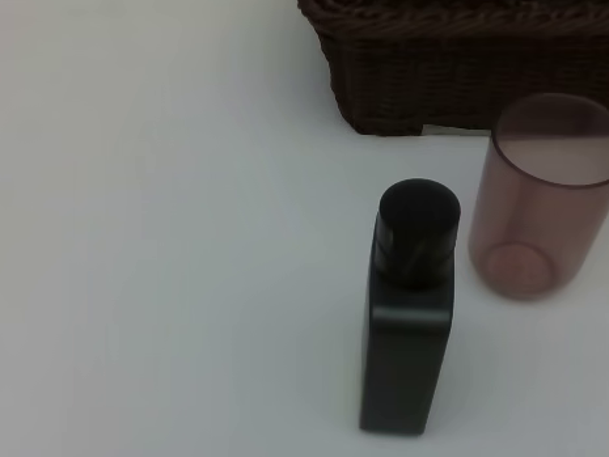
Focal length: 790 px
Seen by the camera, which item is not farther right, the dark pump bottle near <406, 316> or the mauve cup near <548, 198>?
1. the mauve cup
2. the dark pump bottle
Answer: 2
From the camera's view, to catch the mauve cup near <548, 198> before it topples sideways into the dark pump bottle near <406, 316>, put the support on its right or left side?
1. left
2. right
Answer: 1
